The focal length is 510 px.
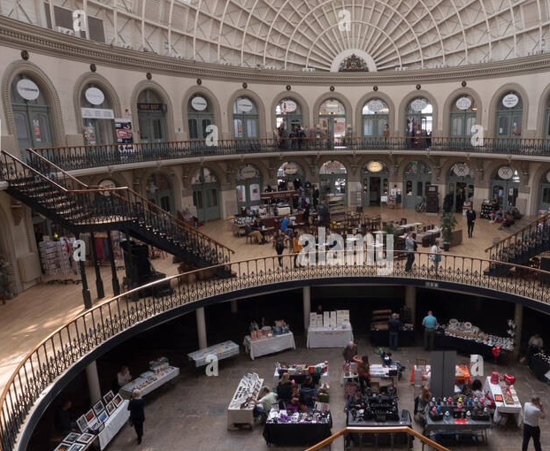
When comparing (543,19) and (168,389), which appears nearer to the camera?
(168,389)

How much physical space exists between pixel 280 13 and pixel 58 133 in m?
18.3

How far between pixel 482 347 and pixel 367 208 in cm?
1834

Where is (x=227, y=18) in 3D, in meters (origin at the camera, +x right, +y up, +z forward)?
(-2.42, 11.88, 32.49)

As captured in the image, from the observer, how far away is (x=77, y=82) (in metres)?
23.1

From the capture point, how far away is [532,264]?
57.1 ft

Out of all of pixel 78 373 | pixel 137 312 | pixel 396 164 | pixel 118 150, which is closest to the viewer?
pixel 78 373

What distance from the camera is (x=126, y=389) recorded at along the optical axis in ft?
49.8

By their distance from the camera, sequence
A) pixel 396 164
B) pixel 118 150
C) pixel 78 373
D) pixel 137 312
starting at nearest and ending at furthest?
pixel 78 373, pixel 137 312, pixel 118 150, pixel 396 164

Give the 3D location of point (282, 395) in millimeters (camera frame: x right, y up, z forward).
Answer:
(264, -4856, 14000)

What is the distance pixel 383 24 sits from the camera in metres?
36.2

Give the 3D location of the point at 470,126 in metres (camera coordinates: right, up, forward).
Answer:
(12.02, 5.92, 30.51)

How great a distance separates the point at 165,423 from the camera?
14.4 meters

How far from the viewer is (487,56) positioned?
98.2ft

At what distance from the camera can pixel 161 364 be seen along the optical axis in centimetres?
1664

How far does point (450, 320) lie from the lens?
18915 millimetres

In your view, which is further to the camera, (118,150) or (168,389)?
(118,150)

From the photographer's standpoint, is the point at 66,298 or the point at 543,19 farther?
the point at 543,19

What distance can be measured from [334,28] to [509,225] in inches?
777

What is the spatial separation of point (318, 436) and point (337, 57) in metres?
31.1

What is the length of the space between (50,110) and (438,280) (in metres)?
16.2

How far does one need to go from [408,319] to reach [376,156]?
624 inches

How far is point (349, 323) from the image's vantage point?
62.4ft
